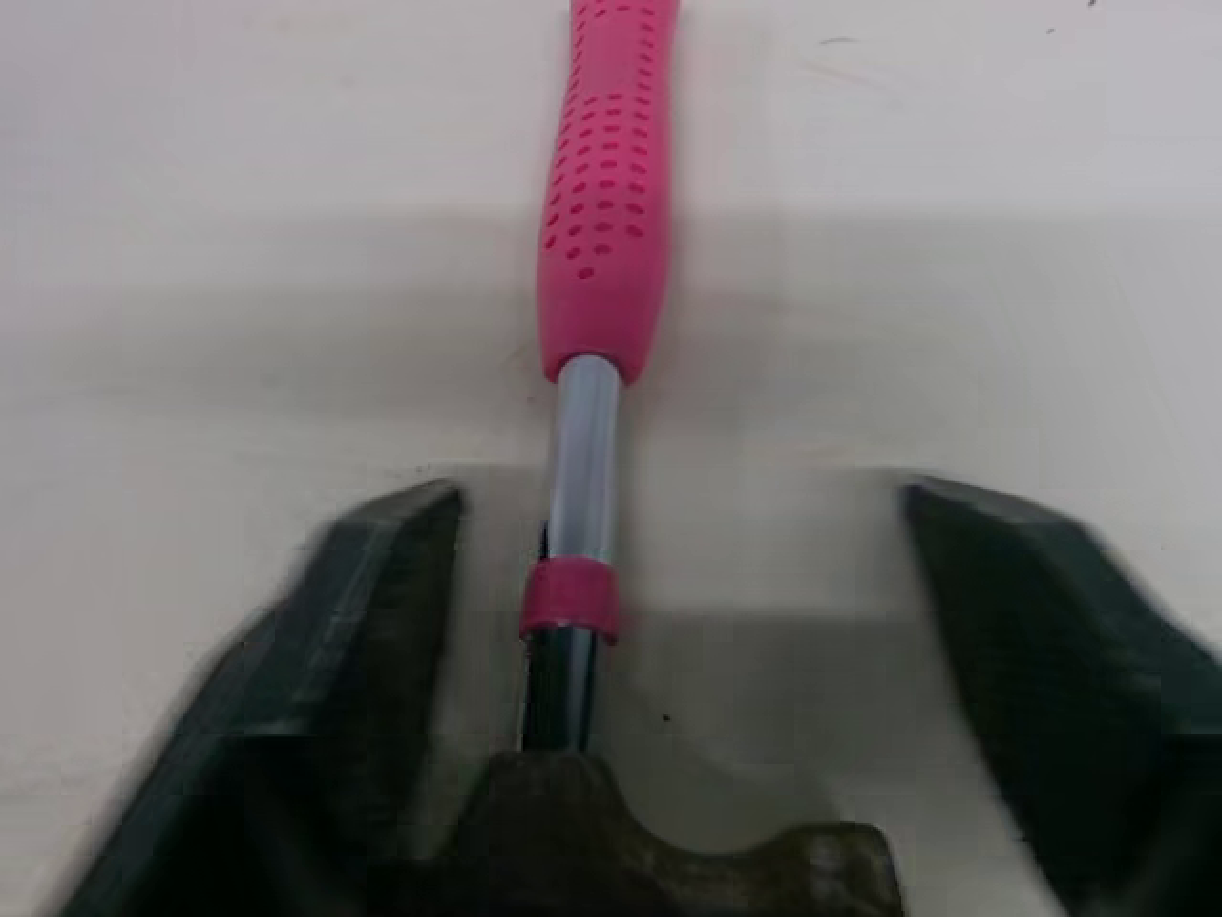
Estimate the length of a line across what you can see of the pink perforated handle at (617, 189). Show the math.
Physical span ≈ 2.0 cm
Edges: (548, 186), (668, 192)
Span in the image = √((668 - 548)² + (192 - 186)²) = 120 px
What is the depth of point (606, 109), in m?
0.130
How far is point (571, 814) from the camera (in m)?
0.066
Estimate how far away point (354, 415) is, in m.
0.122
